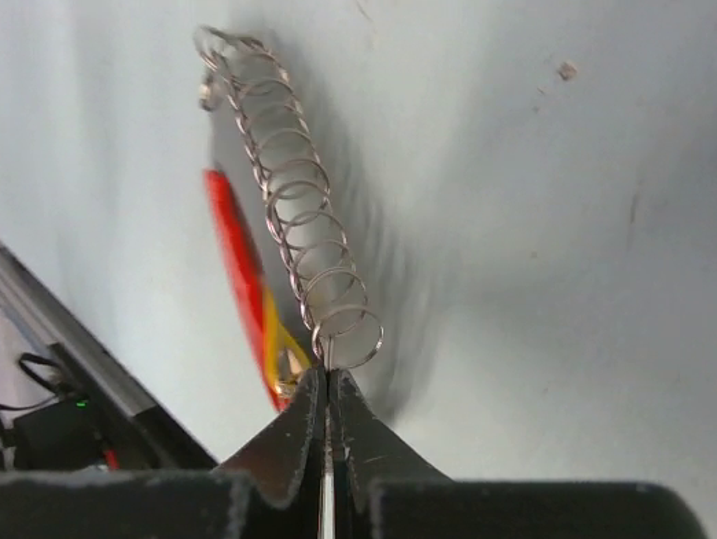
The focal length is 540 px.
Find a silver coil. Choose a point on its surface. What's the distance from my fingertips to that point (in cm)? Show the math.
Where the fingertips would meet: pixel (330, 379), depth ≈ 14.9 cm
Silver coil: pixel (247, 77), depth ≈ 21.0 cm
Forward = object depth − fingertip depth = 21.0 − 14.9 = 6.1 cm
Right of the fingertips ≈ -3.3 cm
Down from the fingertips ≈ -11.1 cm
Distance = √(forward² + right² + down²) = √(6.1² + (-3.3)² + (-11.1)²) = 13.1 cm
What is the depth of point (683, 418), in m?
0.135
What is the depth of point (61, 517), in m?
0.033
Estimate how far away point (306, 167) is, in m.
0.204
